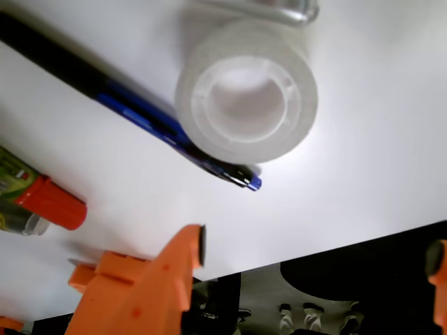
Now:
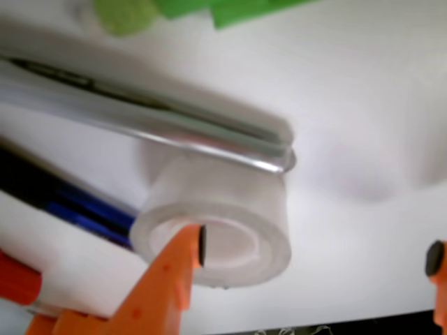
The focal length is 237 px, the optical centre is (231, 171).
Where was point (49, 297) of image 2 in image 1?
[92, 236]
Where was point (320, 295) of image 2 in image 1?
[345, 204]
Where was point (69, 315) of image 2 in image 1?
[109, 256]
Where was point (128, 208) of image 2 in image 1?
[166, 104]
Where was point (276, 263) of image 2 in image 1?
[305, 117]
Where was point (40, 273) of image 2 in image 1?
[84, 202]
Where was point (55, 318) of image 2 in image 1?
[95, 266]
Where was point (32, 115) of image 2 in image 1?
out of view
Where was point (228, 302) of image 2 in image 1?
[256, 224]
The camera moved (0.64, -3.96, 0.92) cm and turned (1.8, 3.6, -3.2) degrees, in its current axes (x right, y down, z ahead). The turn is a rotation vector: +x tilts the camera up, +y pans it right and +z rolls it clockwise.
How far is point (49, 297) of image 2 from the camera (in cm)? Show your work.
In image 1: (92, 236)
Lens distortion: small
Without the rotation = (92, 236) rotated by (-1.8, -3.6, 3.2) degrees = (66, 238)
Shift in y = 238 - 297 = -59 px
Pixels from centre = 238 - 171 = 67 px
Depth = (focal length · move down - pixels from centre · move ahead) / shift = (237 · (-3.96) - 67 · 0.92) / (-59) = (-938.52 - 61.64) / (-59) = -1000.16 / (-59) = 17.0 cm
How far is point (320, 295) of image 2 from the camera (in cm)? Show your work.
In image 1: (345, 204)
Lens distortion: small
Without the rotation = (345, 204) rotated by (-1.8, -3.6, 3.2) degrees = (326, 216)
Shift in y = 216 - 295 = -79 px
Pixels from centre = 216 - 171 = 45 px
Depth = (focal length · move down - pixels from centre · move ahead) / shift = (237 · (-3.96) - 45 · 0.92) / (-79) = (-938.52 - 41.4) / (-79) = -979.92 / (-79) = 12.4 cm
